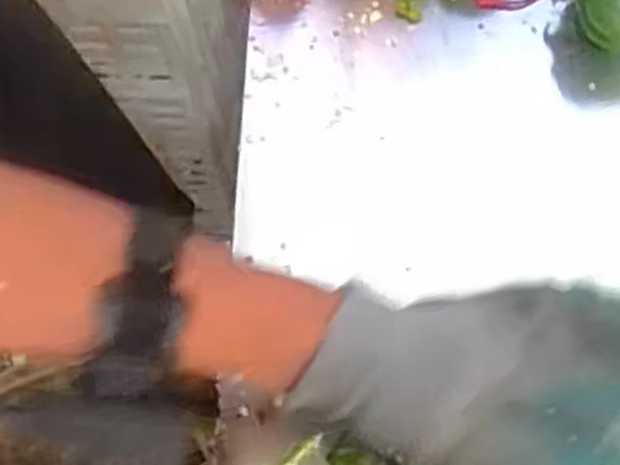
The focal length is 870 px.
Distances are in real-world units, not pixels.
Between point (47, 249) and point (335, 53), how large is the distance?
26.9 cm

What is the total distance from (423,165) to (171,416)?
0.312 metres

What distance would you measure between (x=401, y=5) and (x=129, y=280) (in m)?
0.306

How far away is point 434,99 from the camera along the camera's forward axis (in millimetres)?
545

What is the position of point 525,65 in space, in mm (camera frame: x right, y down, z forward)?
(141, -109, 557)

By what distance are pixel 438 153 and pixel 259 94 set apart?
0.118m

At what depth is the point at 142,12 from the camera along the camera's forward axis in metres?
0.589

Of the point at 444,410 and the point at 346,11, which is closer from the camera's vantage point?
the point at 444,410

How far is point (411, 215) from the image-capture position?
0.498 meters

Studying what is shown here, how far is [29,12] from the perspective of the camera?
1.887 feet

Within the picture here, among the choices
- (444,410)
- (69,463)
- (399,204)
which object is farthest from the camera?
(69,463)

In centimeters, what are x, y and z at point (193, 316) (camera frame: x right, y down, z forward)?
(-4.8, 3.5, 37.3)

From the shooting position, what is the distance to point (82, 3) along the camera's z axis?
0.595 metres

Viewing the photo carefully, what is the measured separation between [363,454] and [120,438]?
0.115 metres

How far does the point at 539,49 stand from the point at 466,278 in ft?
0.607

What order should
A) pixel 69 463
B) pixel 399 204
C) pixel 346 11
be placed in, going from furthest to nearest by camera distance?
pixel 69 463 > pixel 346 11 > pixel 399 204

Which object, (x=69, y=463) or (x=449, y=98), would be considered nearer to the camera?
(x=449, y=98)

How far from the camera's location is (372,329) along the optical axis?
38.3cm

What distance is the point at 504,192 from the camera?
50.5 cm

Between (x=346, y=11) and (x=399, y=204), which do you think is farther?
(x=346, y=11)

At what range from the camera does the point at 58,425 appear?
389 millimetres

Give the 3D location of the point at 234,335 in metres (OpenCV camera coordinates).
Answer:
(-0.032, 0.044, 0.378)

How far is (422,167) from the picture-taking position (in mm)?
518
